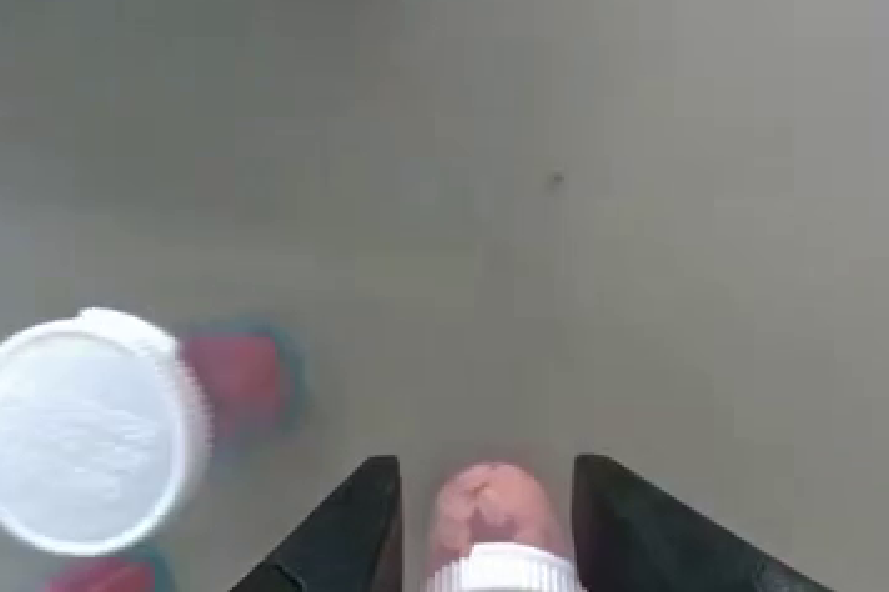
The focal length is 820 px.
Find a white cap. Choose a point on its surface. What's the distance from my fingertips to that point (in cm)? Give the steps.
Where the fingertips would meet: at (509, 500), depth ≈ 10.9 cm
White cap: at (81, 418), depth ≈ 9.2 cm
Ahead = object depth - fingertip depth = 9.2 - 10.9 = -1.7 cm
Right of the fingertips ≈ -5.0 cm
Down from the fingertips ≈ -1.2 cm
Straight-line distance = √(ahead² + right² + down²) = √((-1.7)² + (-5.0)² + (-1.2)²) = 5.4 cm
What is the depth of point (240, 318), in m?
0.15
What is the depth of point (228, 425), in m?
0.16
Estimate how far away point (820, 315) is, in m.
0.14
